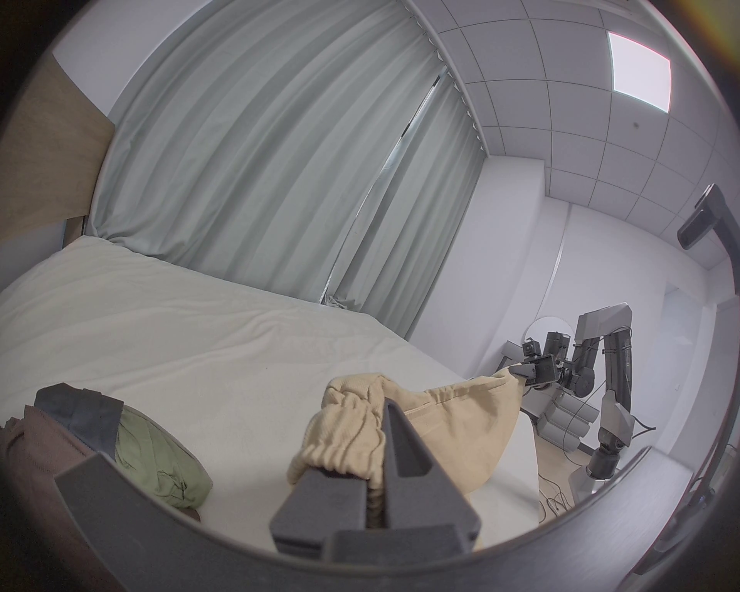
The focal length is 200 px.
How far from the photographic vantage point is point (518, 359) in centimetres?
180.8

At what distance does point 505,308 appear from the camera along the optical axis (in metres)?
2.041

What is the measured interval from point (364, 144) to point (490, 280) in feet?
5.996

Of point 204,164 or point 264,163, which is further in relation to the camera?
point 264,163

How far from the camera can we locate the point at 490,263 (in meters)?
2.022

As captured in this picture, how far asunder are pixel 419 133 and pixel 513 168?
1.593m

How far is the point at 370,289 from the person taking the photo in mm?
1702

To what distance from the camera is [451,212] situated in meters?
2.001

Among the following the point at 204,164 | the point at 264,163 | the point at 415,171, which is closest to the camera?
the point at 204,164

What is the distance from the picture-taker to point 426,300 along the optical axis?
91.11 inches

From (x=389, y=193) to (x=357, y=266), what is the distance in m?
0.609

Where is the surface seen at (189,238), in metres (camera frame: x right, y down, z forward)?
(-0.839, -0.269, 0.713)

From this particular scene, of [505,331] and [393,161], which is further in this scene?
[505,331]

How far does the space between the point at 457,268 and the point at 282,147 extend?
204.9 centimetres

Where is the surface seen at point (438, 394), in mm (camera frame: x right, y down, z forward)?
(82, 117, 216)

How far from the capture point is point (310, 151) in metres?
0.928

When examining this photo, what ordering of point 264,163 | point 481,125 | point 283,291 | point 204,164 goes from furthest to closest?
point 481,125, point 283,291, point 264,163, point 204,164

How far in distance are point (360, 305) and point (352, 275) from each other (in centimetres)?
32.8

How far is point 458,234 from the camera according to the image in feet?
7.354

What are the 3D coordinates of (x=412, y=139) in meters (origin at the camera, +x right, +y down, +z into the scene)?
(0.349, -1.265, 1.334)

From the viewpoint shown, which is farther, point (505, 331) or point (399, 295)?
point (505, 331)

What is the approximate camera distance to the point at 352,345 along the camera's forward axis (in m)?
0.903

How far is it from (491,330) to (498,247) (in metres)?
0.944
